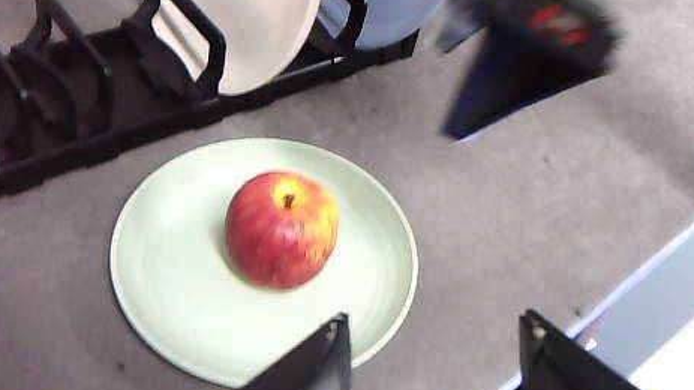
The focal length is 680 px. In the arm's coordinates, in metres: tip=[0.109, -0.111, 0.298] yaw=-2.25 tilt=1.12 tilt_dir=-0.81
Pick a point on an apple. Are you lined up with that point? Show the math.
Apple: pixel (282, 230)
Where the gripper would land if it went straight down: below the picture
Error right in the picture ≈ -0.038 m
Error up in the picture ≈ 0.200 m
Picture right, in the arm's axes = (cos(yaw), sin(yaw)) = (cos(-2.25), sin(-2.25)) = (-0.628, -0.778)
Picture up, in the arm's axes = (-sin(yaw), cos(yaw)) = (0.778, -0.628)
Move = error right * picture right + error up * picture up = -0.038 * (-0.628, -0.778) + 0.200 * (0.778, -0.628) = (0.179, -0.096) m
New position = tip + move = (0.109, -0.111) + (0.179, -0.096) = (0.288, -0.207) m
Distance to move = sqrt(0.179^2 + (-0.096)^2) = 0.203 m
Lined up (within 0.02 m)? 0.203 >= 0.02, so no
